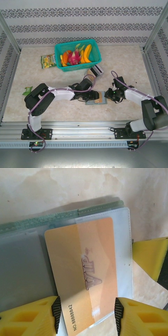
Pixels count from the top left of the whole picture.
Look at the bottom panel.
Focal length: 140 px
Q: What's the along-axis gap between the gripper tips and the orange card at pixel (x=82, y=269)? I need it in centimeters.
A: 1.6cm
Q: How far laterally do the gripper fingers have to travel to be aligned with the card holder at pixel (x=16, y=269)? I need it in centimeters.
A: left: 4.3cm
